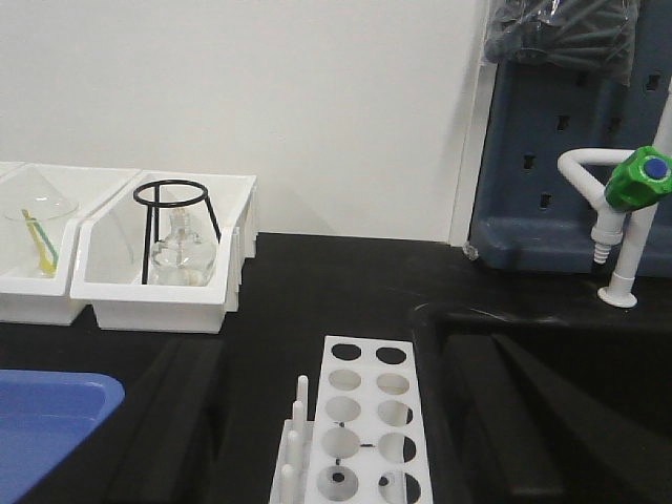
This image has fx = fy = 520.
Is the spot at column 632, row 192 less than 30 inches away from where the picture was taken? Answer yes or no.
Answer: yes
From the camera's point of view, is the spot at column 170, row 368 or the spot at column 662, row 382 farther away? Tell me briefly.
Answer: It's the spot at column 662, row 382.
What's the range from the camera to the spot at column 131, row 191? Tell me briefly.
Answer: 25.4 inches.
